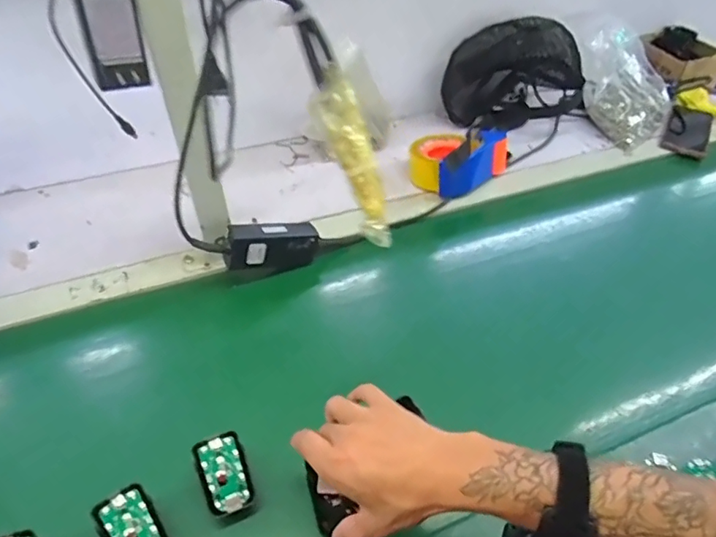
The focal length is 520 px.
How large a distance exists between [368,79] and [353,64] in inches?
1.41

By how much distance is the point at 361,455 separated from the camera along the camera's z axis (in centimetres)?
38.1

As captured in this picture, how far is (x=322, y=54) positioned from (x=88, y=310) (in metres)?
0.554

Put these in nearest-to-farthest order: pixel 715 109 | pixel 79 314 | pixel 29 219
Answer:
pixel 79 314 → pixel 29 219 → pixel 715 109

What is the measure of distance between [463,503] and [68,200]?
2.386 ft

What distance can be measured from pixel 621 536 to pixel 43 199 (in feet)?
2.772

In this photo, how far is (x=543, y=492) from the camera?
1.090ft

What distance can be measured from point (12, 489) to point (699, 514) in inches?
24.77

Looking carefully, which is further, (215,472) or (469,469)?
(215,472)

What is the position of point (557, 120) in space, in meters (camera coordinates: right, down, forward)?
(0.375, -0.275, 0.962)

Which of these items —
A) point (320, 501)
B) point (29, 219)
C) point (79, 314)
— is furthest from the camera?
point (29, 219)

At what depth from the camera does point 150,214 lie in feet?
2.517

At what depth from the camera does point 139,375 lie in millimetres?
648

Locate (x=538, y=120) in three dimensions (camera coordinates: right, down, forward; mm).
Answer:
(335, -275, 956)

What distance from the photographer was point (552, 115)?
37.49 inches

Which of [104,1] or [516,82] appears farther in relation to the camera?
[516,82]

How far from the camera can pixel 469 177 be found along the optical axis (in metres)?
0.775

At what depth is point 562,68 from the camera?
0.938 m

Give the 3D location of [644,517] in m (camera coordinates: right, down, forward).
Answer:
(0.180, 0.156, 0.312)

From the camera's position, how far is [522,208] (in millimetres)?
1070

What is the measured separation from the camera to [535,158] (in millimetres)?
999

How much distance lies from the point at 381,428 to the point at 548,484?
0.412 feet

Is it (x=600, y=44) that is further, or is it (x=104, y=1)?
(x=600, y=44)
